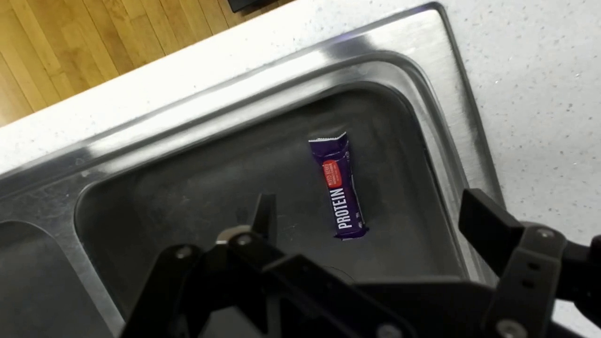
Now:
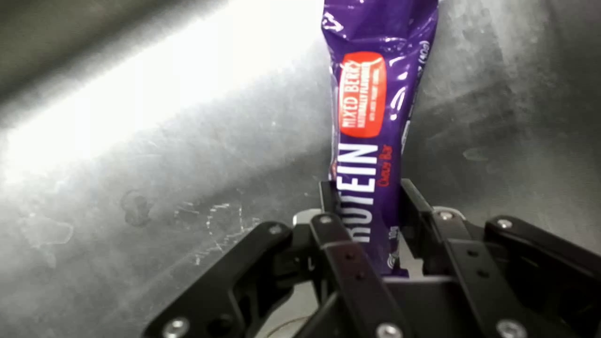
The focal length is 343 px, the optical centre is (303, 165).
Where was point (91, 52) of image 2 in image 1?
[233, 151]
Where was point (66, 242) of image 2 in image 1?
[206, 229]
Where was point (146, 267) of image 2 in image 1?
hidden
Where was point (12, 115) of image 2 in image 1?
[192, 173]
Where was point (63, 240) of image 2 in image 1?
[205, 228]
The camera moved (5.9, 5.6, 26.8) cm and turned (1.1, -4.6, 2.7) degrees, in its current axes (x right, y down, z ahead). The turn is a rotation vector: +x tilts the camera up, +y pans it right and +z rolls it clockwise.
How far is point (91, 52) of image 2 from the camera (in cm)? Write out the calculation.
Same point in image 1: (233, 151)
Lens distortion: small
Without the rotation = (233, 151) rotated by (-1.1, 4.6, -2.7) degrees = (261, 160)
Parallax in x = 261 - 91 = 170 px
Pixels from centre = 261 - 303 = -42 px
Depth = (focal length * move right - pixels from centre * move ahead) / parallax = (343 * 5.9 - (-42) * 26.8) / 170 = (2023.7 - (-1125.6)) / 170 = 3149.3 / 170 = 18.5 cm
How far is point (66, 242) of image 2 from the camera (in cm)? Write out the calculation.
Same point in image 1: (206, 229)
Lens distortion: small
Without the rotation = (206, 229) rotated by (-1.1, 4.6, -2.7) degrees = (238, 238)
Parallax in x = 238 - 66 = 172 px
Pixels from centre = 238 - 303 = -65 px
Depth = (focal length * move right - pixels from centre * move ahead) / parallax = (343 * 5.9 - (-65) * 26.8) / 172 = (2023.7 - (-1742)) / 172 = 3765.7 / 172 = 21.9 cm
